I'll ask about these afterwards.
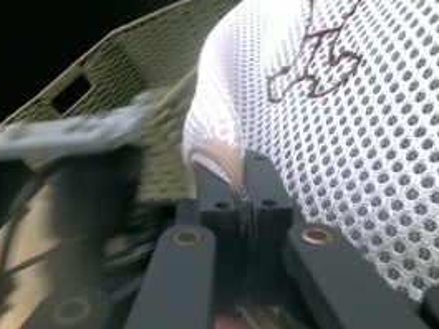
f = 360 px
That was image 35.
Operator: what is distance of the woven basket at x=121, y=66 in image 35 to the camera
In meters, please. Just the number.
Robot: 0.629
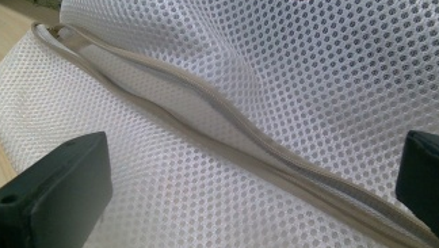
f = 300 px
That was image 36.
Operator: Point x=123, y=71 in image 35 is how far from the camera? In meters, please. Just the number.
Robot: 0.633
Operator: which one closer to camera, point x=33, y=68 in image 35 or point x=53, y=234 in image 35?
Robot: point x=53, y=234 in image 35
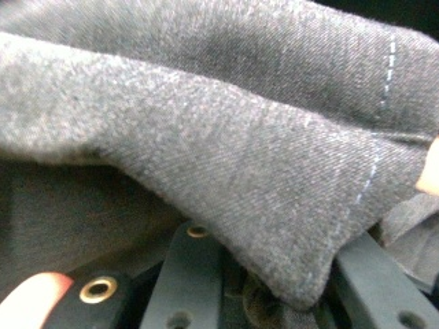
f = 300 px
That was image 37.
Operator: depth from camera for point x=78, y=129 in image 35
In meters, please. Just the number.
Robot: 0.135
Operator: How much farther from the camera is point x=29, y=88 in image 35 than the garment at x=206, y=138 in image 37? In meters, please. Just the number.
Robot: 1.142
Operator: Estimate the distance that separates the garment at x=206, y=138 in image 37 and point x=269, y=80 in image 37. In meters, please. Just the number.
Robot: 0.021
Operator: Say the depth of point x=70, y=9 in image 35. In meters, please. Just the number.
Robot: 1.254
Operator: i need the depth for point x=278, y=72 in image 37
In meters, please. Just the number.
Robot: 0.067
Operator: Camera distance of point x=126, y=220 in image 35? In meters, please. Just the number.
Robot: 0.154
